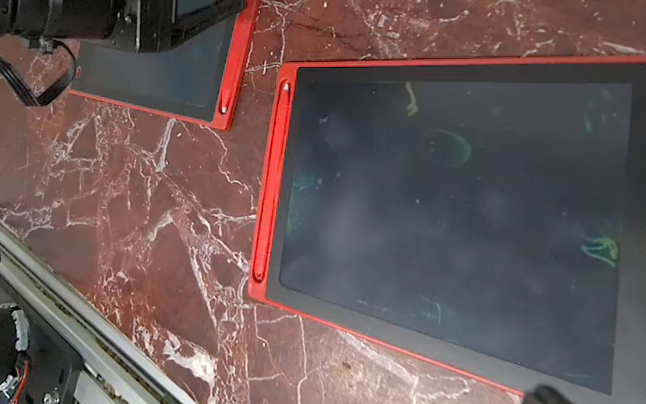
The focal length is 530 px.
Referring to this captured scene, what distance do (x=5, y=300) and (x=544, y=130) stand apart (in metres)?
0.495

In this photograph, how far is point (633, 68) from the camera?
0.798 ft

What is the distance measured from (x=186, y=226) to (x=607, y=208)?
263 mm

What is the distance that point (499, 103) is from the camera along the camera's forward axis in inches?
10.68

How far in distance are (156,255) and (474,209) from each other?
241 mm

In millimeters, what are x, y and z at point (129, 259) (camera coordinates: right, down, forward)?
(-157, 41, 418)

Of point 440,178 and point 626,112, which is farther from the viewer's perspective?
point 440,178

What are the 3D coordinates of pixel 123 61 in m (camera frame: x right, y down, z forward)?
(-0.179, -0.117, 0.441)

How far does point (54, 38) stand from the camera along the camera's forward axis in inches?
10.40

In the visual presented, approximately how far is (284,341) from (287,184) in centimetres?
8.9

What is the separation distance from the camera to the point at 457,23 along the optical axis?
0.287m

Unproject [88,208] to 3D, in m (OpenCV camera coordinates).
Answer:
(-0.210, 0.005, 0.454)

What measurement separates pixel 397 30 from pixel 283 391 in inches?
8.27

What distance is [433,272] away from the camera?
0.285 m

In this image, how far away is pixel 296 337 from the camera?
33.1 cm

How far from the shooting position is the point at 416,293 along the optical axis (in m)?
0.289

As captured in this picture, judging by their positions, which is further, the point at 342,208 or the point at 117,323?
the point at 117,323

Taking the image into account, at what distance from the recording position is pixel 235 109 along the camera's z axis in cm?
36.9

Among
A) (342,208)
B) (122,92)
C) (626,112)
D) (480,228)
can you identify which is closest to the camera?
(626,112)

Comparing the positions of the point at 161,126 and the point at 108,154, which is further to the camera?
the point at 108,154

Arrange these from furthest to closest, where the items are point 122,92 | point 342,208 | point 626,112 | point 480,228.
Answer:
point 122,92
point 342,208
point 480,228
point 626,112

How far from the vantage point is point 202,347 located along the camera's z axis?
1.211 feet

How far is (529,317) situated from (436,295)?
0.042 metres
